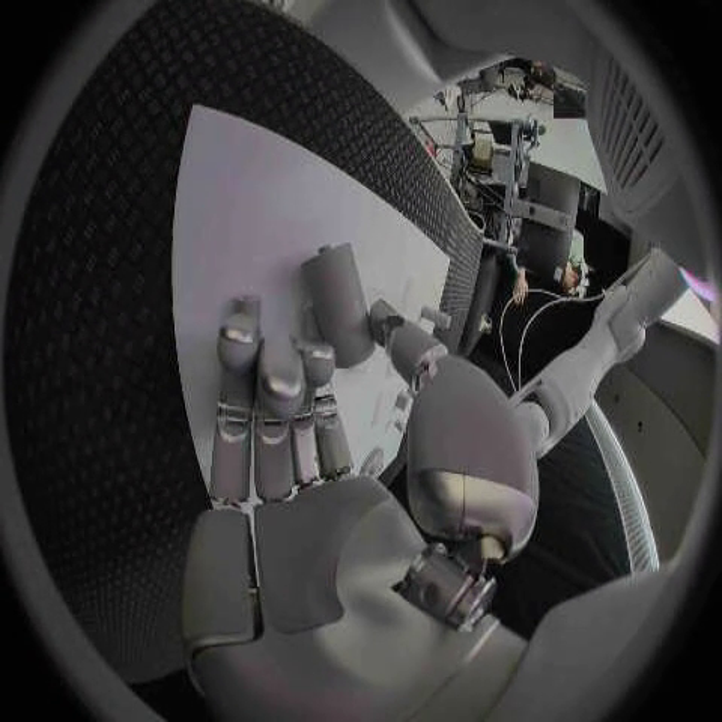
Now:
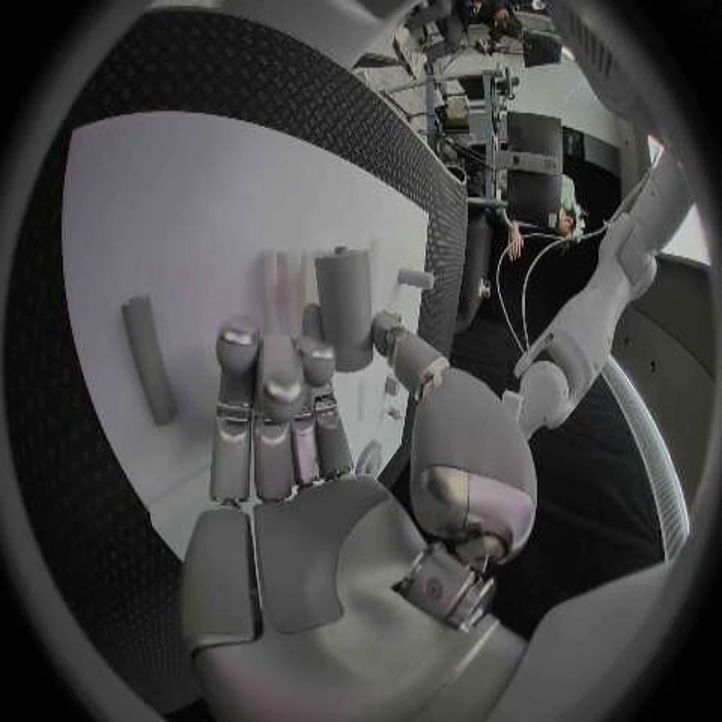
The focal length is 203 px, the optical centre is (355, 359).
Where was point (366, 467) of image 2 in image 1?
[369, 471]
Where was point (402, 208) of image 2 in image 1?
[430, 253]
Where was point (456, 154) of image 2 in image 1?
[476, 193]
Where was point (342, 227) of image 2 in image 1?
[388, 268]
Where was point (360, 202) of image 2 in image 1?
[403, 248]
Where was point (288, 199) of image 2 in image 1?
[357, 240]
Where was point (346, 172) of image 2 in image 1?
[397, 222]
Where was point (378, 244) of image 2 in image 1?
[409, 283]
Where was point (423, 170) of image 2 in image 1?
[450, 220]
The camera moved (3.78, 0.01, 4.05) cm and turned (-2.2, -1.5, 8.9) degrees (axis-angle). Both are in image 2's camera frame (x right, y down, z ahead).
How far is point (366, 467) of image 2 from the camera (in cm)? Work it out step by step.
In image 1: (369, 471)
Lens distortion: too large to triangulate
Depth by eye: about 28.7 cm
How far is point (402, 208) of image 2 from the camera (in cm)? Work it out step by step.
In image 1: (430, 253)
Lens distortion: too large to triangulate
Depth by eye: about 22.4 cm
